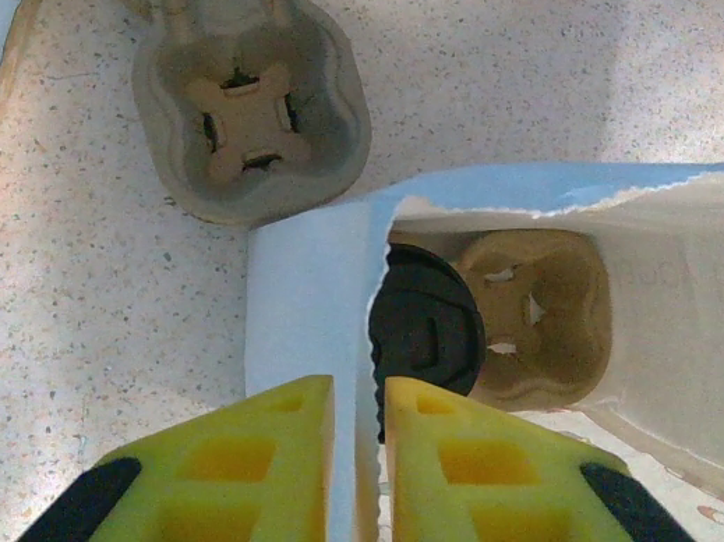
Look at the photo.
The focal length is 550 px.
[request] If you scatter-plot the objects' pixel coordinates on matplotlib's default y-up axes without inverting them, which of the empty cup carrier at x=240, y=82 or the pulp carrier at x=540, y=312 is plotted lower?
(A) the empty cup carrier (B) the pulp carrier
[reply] A
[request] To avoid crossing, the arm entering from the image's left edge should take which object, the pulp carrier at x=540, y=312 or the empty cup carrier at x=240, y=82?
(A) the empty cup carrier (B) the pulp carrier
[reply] A
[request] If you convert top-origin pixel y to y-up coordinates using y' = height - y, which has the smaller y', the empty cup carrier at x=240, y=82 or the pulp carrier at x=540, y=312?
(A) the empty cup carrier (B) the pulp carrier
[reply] B
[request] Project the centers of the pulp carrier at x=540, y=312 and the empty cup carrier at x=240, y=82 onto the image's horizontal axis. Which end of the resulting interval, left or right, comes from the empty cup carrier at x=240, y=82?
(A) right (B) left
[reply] B
